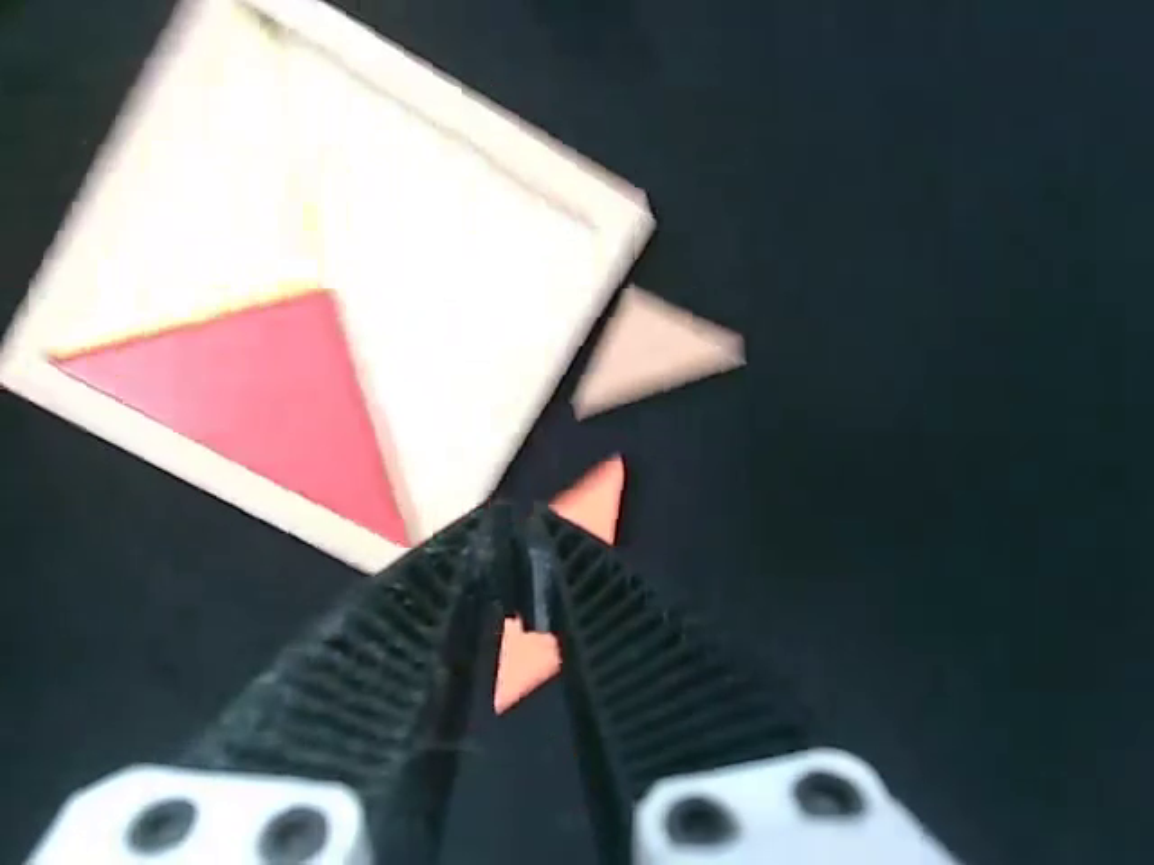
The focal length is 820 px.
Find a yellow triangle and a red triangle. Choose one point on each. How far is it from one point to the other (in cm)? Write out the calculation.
Yellow triangle: at (655, 350), depth: about 21.8 cm
Red triangle: at (255, 382), depth: about 20.4 cm
Offset in the image plane: about 10.2 cm
Depth offset = 21.8 - 20.4 = 1.4 cm
Distance = sqrt(offset in the image plane^2 + depth offset^2) = sqrt(10.2^2 + 1.4^2) = 10.3 cm
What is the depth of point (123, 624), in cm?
21.2
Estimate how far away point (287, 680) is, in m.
0.09
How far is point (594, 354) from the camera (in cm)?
21.7
